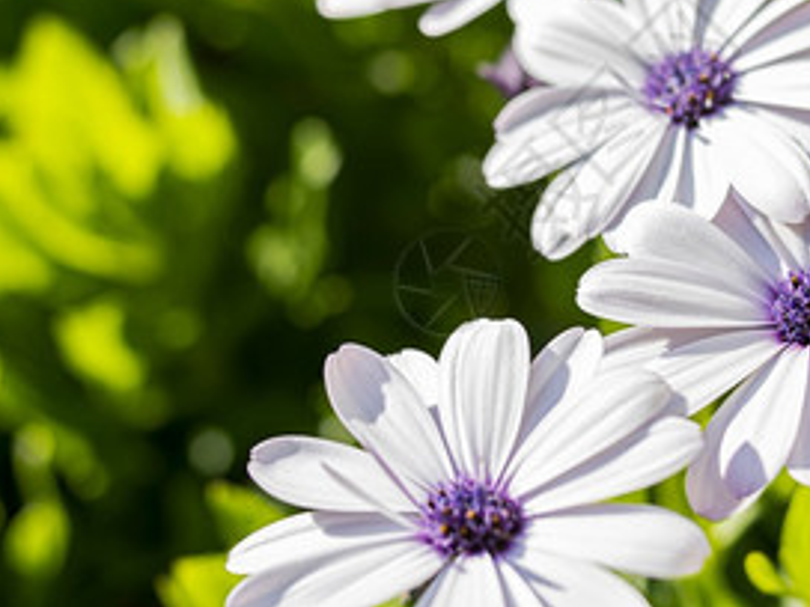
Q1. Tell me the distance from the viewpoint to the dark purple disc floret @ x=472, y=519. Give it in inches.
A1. Approximately 13.3 inches.

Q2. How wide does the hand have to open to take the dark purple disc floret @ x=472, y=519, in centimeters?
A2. Approximately 1.2 centimeters.

